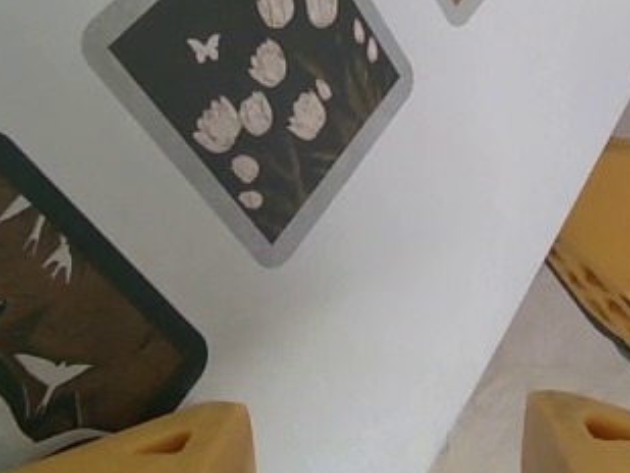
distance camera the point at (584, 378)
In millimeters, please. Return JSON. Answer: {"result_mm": 317}
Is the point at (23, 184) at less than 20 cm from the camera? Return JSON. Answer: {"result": true}
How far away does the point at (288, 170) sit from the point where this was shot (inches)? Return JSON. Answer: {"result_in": 4.1}
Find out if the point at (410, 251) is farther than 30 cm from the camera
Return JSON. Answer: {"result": false}
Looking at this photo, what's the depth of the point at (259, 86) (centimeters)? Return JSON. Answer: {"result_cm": 10.1}
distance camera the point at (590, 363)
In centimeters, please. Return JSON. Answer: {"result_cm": 31.9}
